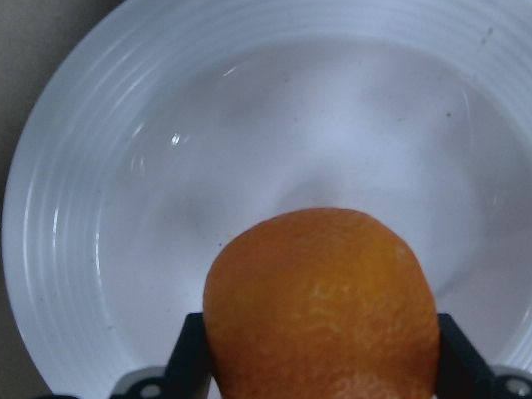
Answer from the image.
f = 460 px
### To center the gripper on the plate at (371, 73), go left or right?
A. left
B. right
B

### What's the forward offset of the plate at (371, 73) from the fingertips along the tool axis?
0.9 cm.

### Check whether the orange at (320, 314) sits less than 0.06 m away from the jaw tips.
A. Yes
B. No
A

